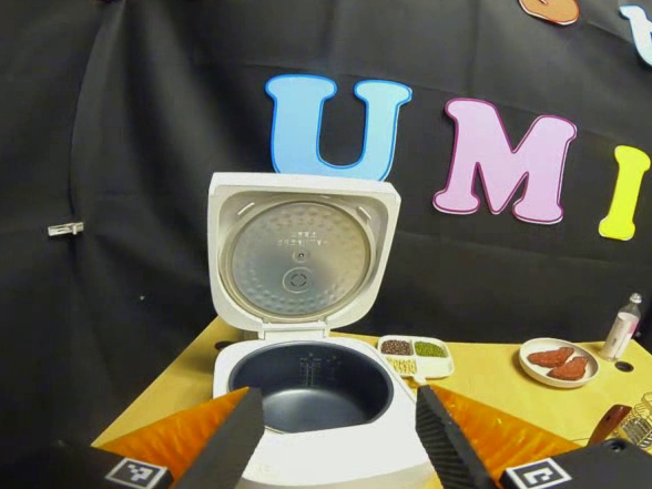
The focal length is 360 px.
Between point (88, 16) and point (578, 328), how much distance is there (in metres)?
1.64

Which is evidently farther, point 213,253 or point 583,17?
point 583,17

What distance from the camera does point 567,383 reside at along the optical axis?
1.797ft

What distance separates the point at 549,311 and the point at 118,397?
1.30 metres

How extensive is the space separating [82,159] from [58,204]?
0.14m

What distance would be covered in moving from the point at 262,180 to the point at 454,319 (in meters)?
0.66

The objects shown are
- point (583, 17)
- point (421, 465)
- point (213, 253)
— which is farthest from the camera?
point (583, 17)

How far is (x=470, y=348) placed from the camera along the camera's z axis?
75.3 cm

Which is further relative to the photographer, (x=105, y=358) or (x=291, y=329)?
(x=105, y=358)

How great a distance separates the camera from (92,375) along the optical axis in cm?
79.5

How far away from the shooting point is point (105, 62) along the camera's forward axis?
0.66 metres

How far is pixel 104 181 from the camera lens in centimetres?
75.2

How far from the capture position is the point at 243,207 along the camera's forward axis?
1.293ft

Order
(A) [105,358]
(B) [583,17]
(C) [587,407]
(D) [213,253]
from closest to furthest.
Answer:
(D) [213,253]
(C) [587,407]
(B) [583,17]
(A) [105,358]

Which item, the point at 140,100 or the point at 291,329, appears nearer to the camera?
the point at 291,329

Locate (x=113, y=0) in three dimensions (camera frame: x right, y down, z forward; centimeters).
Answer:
(-58.4, -73.4, 59.9)

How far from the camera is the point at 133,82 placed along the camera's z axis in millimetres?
701

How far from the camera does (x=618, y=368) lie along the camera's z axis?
1.947 ft

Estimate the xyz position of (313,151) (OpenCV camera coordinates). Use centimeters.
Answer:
(-2.9, -23.1, 75.2)

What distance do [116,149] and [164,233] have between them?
274 mm

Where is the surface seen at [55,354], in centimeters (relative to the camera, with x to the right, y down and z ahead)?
(-68.8, 32.7, 66.8)

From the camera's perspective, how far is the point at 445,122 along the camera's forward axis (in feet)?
2.35

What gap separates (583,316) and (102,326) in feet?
4.45
